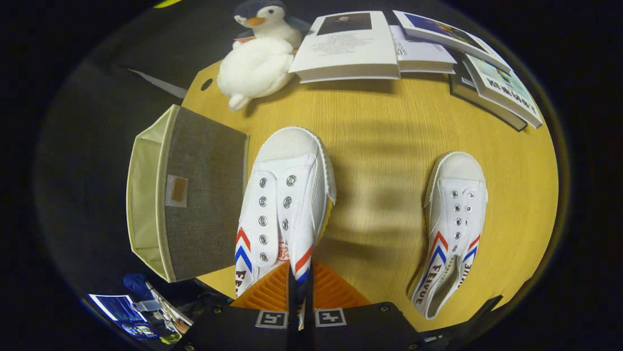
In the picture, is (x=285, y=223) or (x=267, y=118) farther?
(x=267, y=118)

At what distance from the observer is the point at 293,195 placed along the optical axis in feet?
0.401

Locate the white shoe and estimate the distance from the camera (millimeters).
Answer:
[287, 199], 125 millimeters

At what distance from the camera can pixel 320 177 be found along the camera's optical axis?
122 mm

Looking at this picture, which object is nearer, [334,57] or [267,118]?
[334,57]

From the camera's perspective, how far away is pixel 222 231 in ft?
0.815

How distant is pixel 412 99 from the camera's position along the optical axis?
249mm

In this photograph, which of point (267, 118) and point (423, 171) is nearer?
point (423, 171)

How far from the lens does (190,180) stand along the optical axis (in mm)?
205

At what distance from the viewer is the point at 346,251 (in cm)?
24.9

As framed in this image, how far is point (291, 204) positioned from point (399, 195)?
0.182m

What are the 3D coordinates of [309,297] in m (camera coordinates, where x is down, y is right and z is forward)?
(0.076, 0.000, 0.079)

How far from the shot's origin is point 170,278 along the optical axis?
135 millimetres

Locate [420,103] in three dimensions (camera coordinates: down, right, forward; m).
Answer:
(-0.142, 0.182, 0.244)

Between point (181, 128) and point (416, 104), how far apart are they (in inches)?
13.94

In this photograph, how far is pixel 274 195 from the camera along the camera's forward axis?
133 mm

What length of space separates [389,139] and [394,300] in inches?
11.64

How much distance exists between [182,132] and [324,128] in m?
0.216
